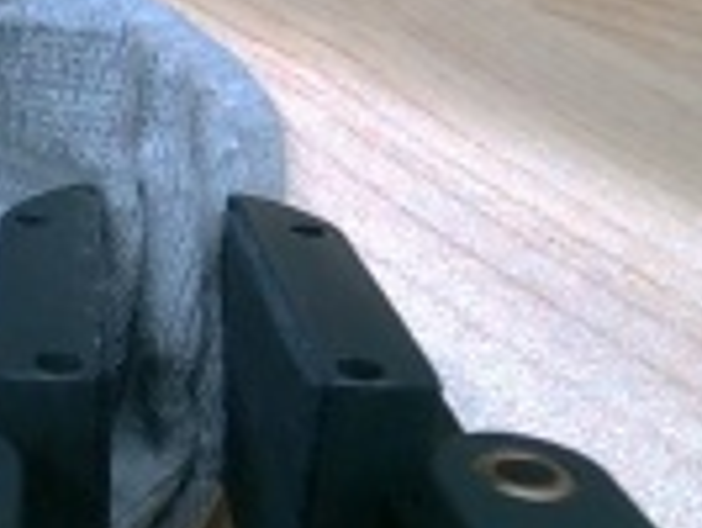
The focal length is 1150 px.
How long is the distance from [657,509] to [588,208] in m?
0.03

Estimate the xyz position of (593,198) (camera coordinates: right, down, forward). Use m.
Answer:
(0.025, -0.007, 0.133)

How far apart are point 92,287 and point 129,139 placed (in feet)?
0.07

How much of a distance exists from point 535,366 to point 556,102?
0.109 feet

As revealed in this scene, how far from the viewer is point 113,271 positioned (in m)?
0.09

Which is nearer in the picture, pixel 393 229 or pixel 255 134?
pixel 255 134

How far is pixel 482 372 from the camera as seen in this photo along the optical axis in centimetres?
12.1

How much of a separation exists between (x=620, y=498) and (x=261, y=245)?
0.103 feet

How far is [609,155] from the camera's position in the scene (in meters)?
0.14

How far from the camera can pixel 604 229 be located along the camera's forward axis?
0.429 ft

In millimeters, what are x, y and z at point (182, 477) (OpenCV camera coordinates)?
(-14, 17, 93)

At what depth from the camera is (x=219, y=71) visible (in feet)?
0.36

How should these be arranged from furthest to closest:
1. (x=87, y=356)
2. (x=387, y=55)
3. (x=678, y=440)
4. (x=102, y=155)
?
1. (x=387, y=55)
2. (x=678, y=440)
3. (x=102, y=155)
4. (x=87, y=356)

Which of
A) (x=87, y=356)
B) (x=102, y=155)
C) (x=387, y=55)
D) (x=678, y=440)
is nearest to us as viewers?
(x=87, y=356)

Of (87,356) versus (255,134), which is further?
(255,134)

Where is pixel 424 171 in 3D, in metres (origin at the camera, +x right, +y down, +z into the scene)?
(0.007, -0.010, 0.133)

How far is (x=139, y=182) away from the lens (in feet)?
0.32

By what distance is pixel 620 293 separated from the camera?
0.417 ft

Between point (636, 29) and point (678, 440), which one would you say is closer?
point (678, 440)

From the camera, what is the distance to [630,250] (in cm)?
13.0

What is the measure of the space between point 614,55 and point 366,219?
3.6cm

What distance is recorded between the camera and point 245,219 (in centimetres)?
9.2

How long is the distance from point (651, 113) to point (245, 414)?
0.07m
